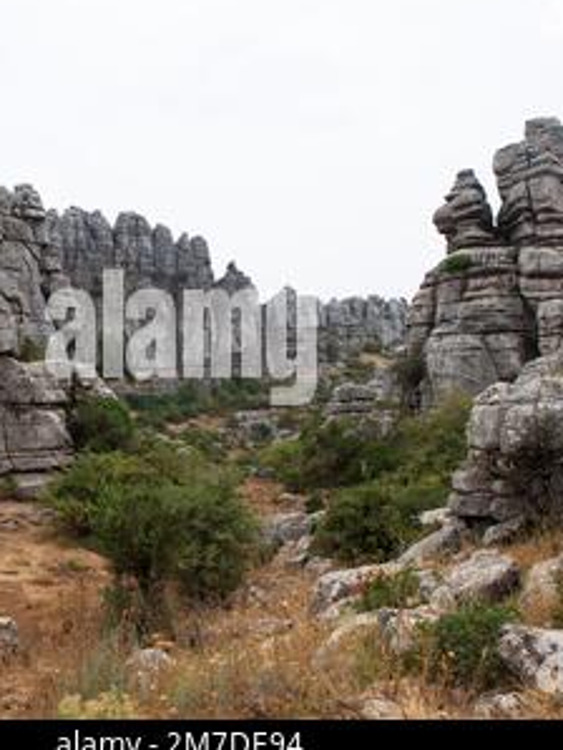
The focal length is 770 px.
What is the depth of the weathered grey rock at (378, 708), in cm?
464.5
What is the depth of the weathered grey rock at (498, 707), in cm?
464.6
